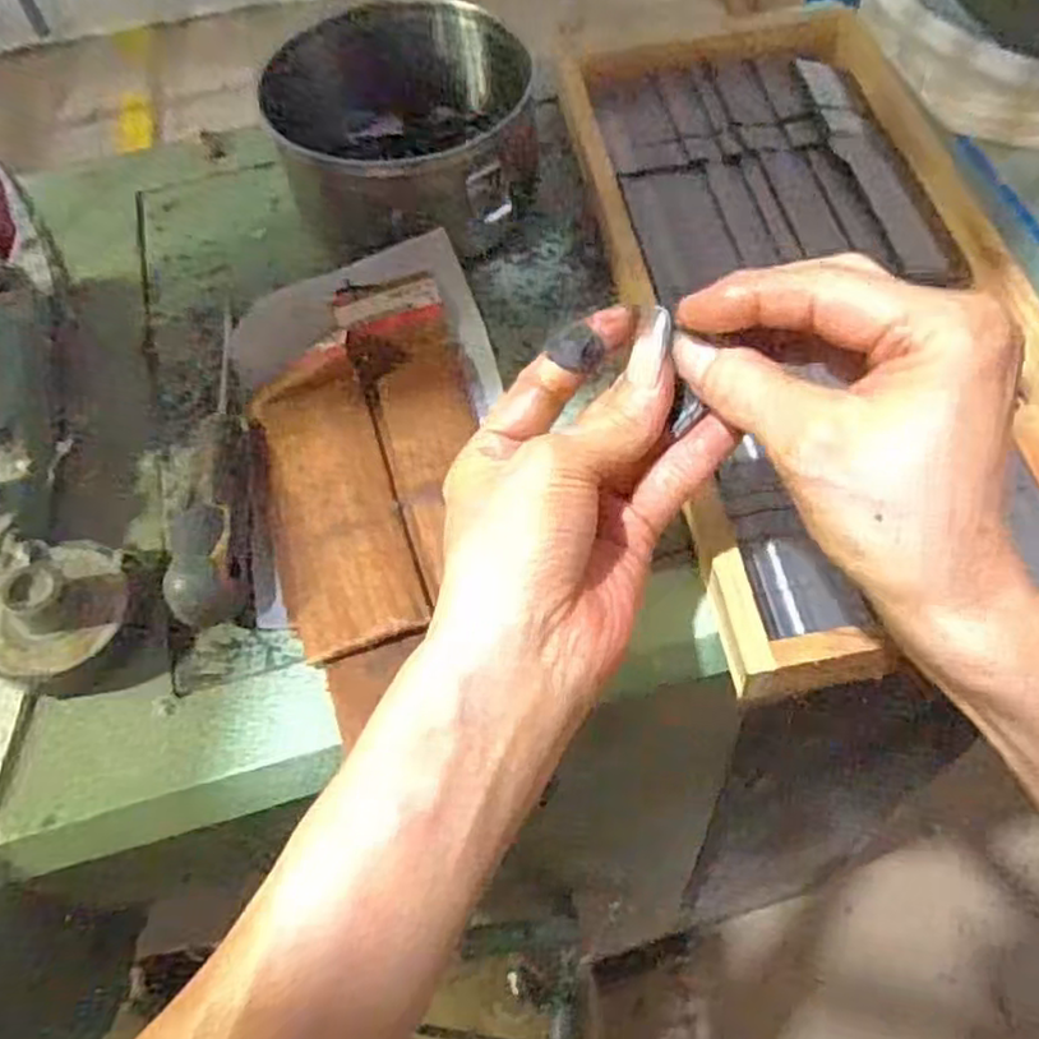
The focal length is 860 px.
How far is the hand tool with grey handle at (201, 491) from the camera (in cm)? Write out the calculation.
Edge pixels: (224, 313), (205, 629)
Real size ≈ 15.1 cm
Size in the image = √((224 - 205)² + (629 - 313)²) = 317 px
Distance = focal length × real size / size in the image = 860 × 15.1 / 317 = 41.0 cm
